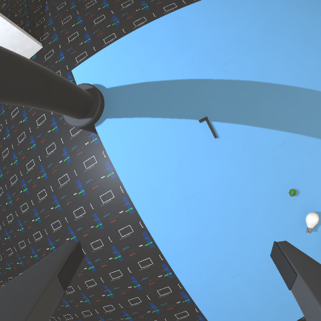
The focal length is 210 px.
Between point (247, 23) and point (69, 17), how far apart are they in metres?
1.34

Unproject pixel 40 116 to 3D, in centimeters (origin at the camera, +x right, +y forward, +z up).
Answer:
(-74.5, 113.4, 27.0)

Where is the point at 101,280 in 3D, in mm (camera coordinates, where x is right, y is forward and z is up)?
(-358, 1056, -695)

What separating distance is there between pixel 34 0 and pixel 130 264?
7.047 feet

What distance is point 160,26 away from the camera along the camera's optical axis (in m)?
0.37

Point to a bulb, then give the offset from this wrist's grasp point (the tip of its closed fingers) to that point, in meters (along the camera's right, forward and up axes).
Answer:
(311, 221), offset (0.263, 0.216, -0.072)

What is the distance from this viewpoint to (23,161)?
3.787ft

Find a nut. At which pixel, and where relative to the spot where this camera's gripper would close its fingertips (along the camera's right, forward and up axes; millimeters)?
(294, 193), offset (236, 241, -21)

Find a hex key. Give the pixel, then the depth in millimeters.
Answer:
(209, 126), 352 millimeters

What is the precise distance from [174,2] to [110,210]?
4.066 ft

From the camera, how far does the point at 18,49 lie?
103.2 centimetres

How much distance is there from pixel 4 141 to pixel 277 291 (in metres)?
1.64

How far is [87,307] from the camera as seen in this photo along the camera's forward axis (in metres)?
1.08

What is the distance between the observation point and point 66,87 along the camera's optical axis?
10.78 inches

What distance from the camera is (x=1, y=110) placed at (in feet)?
3.96

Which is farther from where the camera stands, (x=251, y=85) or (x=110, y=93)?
(x=110, y=93)

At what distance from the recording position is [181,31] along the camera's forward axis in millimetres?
367

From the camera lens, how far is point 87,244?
3.504 feet
